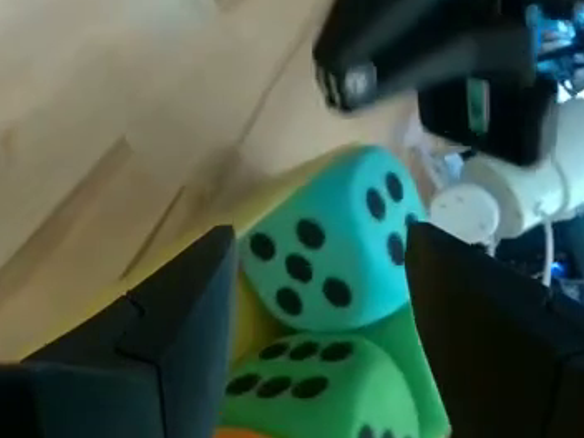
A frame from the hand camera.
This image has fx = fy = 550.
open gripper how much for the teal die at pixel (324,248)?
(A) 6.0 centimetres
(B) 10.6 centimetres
(B) 10.6 centimetres
